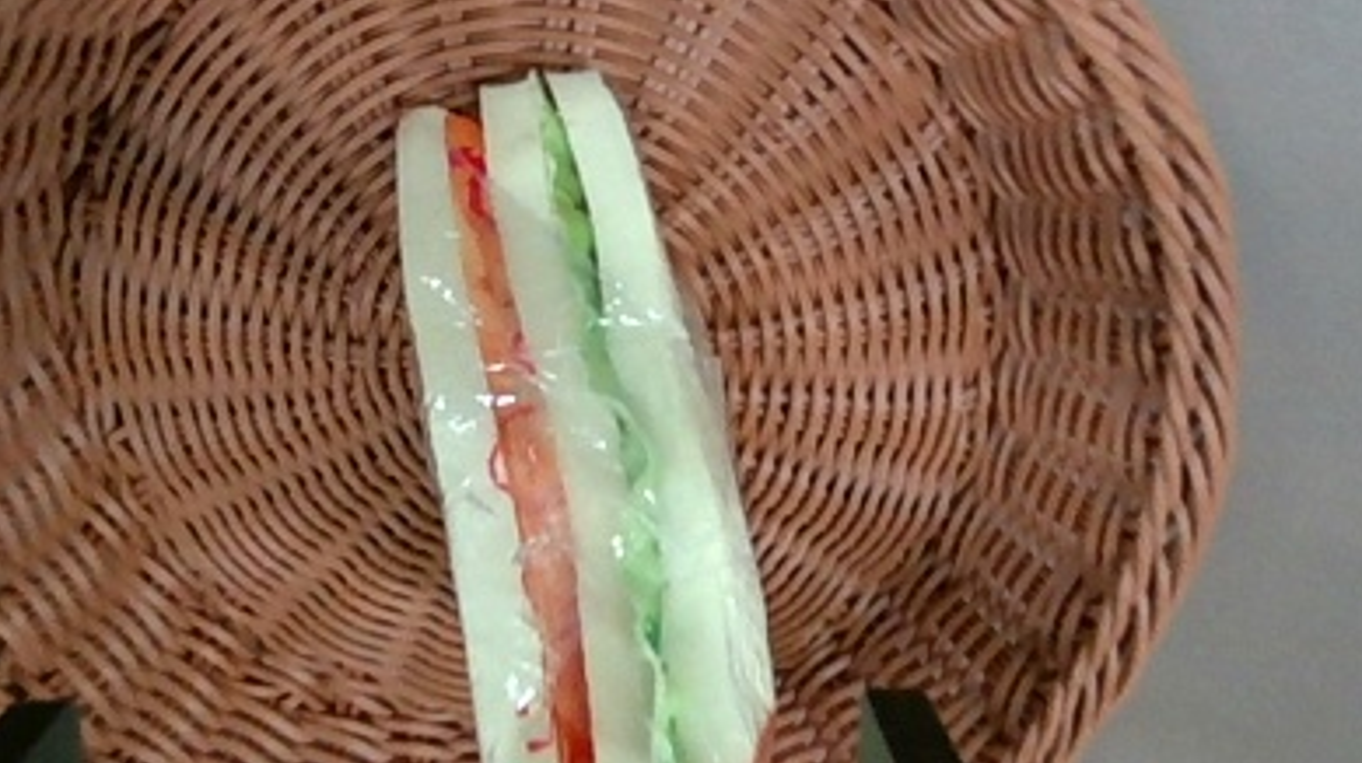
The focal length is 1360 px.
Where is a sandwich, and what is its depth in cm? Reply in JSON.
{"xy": [596, 530], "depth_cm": 23.9}
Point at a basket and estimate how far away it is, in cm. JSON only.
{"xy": [99, 320], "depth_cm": 31.3}
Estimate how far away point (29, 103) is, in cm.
28.3
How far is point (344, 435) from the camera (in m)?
0.32
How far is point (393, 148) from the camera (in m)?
0.30
